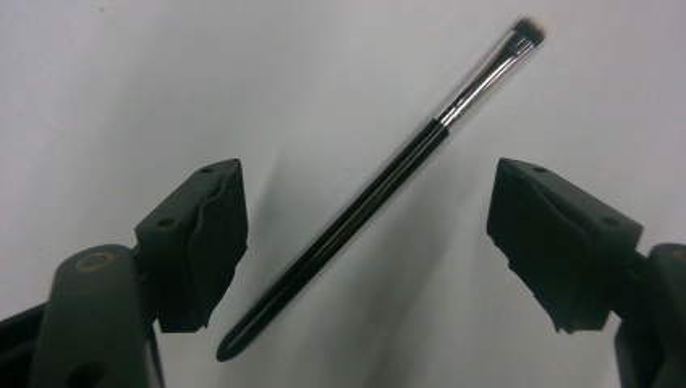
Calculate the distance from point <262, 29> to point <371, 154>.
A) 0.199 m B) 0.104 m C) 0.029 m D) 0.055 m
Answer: D) 0.055 m
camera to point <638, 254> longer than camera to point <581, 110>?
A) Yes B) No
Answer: B) No
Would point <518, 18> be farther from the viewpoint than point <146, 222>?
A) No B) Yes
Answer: B) Yes
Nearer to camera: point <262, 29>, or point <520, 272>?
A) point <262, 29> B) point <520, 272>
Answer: B) point <520, 272>
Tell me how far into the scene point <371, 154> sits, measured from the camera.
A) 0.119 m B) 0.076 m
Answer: A) 0.119 m
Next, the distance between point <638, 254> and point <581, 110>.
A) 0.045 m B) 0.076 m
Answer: B) 0.076 m
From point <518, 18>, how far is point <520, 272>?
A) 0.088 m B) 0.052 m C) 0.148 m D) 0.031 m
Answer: A) 0.088 m
